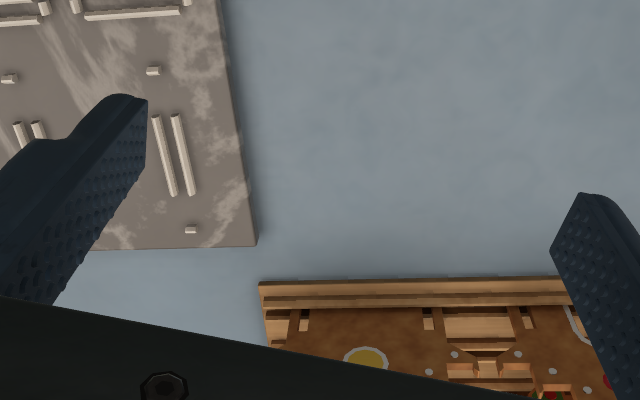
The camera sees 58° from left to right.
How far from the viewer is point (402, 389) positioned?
0.212ft

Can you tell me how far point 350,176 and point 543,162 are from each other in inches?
5.98

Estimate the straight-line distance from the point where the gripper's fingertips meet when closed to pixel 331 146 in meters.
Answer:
0.312

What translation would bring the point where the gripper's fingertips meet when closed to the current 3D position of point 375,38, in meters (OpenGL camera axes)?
(0.029, 0.110, -0.263)

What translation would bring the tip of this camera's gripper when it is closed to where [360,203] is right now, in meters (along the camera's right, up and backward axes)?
(0.024, -0.009, -0.336)

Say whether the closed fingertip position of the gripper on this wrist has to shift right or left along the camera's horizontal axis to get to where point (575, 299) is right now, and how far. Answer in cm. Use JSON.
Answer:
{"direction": "right", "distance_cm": 5.1}

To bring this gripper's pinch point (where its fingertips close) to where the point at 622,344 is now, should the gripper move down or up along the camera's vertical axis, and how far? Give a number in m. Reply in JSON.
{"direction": "down", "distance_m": 0.035}

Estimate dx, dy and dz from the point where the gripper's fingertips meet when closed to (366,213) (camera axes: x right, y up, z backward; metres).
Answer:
(0.029, -0.017, -0.341)

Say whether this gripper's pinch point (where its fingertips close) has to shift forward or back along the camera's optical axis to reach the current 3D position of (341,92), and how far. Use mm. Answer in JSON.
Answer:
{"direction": "forward", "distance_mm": 286}

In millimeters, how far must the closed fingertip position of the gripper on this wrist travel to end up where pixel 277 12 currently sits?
290

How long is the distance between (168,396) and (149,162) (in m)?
0.424

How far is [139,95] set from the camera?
431 millimetres

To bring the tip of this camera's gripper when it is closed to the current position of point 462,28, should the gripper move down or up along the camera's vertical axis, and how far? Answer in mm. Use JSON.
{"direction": "up", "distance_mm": 114}

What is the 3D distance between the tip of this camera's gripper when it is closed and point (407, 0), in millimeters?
285

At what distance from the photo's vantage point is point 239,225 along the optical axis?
1.596 ft

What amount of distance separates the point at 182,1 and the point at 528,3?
233 mm

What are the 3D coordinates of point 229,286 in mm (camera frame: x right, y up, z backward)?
(-85, -81, -546)

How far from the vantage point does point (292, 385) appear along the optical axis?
0.062 m

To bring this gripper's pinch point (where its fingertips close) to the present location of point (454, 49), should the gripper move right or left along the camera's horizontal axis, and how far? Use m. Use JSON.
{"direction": "right", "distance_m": 0.086}

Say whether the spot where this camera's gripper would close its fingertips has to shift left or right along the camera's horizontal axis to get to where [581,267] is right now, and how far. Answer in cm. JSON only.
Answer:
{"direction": "right", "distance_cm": 5.3}
